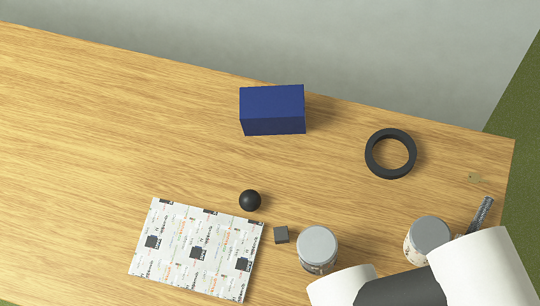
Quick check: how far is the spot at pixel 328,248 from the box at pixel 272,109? roughly 0.30 m
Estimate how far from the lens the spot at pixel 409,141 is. The camera is 1.29 m from the spot at pixel 409,141.
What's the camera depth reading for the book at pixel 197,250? Estimated at 1.26 m.
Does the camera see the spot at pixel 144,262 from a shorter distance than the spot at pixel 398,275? no
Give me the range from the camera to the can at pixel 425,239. It's roughly 1.13 m from the lens.
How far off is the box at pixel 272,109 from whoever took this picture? 1.27 m from the camera.
